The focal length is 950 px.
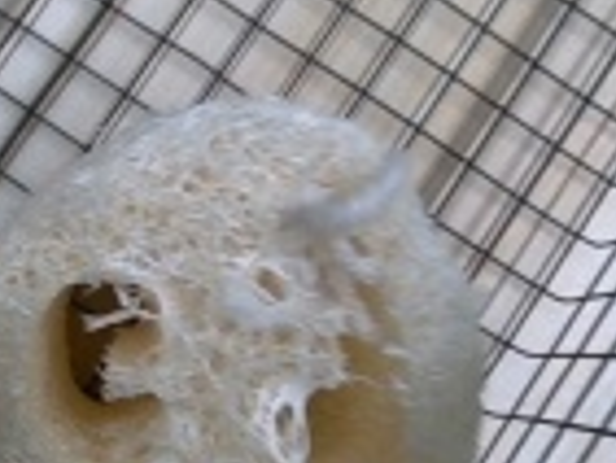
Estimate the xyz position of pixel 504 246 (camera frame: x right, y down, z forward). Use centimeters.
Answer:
(3.9, 0.3, 19.5)

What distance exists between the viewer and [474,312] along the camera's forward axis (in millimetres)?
107

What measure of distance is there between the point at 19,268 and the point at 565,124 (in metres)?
0.13

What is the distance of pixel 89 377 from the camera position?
10.9 centimetres

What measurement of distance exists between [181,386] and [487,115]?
0.11 m

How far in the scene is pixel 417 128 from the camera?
0.637 ft

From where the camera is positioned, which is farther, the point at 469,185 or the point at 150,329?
the point at 469,185

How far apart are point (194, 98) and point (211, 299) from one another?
9.2cm

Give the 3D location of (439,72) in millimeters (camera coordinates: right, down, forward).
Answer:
(26, -32, 197)

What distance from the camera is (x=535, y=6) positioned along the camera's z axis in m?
0.20

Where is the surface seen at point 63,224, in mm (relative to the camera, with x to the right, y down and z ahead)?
(-27, -1, 103)

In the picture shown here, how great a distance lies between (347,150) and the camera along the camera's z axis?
103 mm

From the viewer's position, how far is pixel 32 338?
101mm

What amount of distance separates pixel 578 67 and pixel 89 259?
0.13m

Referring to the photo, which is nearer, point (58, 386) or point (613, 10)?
point (58, 386)

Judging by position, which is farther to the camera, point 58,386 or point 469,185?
point 469,185

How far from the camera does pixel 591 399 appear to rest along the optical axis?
0.19 metres

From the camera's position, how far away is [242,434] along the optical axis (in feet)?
0.35

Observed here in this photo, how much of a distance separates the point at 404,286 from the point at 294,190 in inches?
0.62

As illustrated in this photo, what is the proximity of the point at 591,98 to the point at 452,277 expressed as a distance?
0.11 metres

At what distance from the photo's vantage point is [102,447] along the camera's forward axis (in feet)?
0.35
